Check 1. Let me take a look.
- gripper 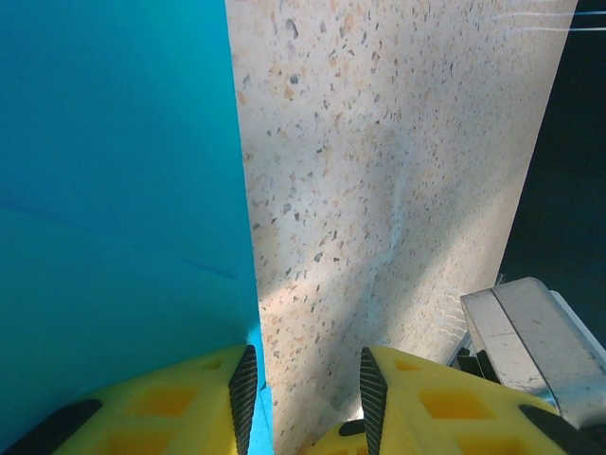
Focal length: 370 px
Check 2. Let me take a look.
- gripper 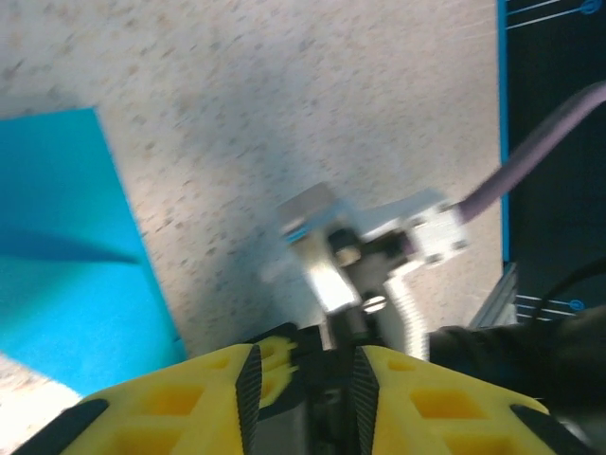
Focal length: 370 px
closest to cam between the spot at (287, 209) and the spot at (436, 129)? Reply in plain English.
It's the spot at (287, 209).

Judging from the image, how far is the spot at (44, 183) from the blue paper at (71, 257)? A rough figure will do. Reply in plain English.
Just about 27 mm.

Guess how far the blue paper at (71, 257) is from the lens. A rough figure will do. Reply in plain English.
Its depth is about 131 mm.

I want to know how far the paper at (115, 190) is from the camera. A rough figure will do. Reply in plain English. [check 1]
I'd estimate 59 mm.

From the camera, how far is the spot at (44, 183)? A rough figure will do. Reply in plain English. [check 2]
Roughly 123 mm.

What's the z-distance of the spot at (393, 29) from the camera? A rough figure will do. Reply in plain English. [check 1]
I'd estimate 115 mm.

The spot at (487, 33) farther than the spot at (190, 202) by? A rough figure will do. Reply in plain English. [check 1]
It's 120 mm deeper.

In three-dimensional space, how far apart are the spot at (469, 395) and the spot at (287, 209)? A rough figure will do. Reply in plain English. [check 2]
roughly 94 mm

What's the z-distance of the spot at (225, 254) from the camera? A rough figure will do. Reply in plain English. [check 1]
83 mm or so.

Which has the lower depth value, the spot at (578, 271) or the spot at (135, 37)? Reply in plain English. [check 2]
The closer one is the spot at (135, 37).

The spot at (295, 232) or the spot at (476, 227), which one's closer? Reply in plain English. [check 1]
The spot at (295, 232) is closest.

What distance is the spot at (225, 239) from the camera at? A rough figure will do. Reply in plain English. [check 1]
The camera is 82 mm from the spot at (225, 239).

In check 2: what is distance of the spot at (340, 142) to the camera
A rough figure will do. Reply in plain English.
245 mm from the camera.

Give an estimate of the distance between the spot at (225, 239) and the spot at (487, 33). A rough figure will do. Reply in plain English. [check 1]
About 189 mm apart.

